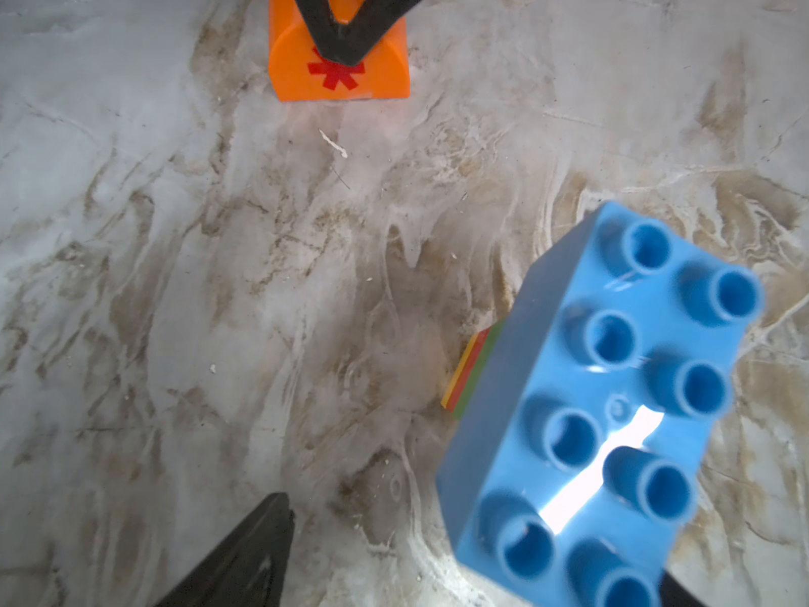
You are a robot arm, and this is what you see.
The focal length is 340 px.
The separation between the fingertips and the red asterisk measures 16.5 cm.
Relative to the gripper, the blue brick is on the right.
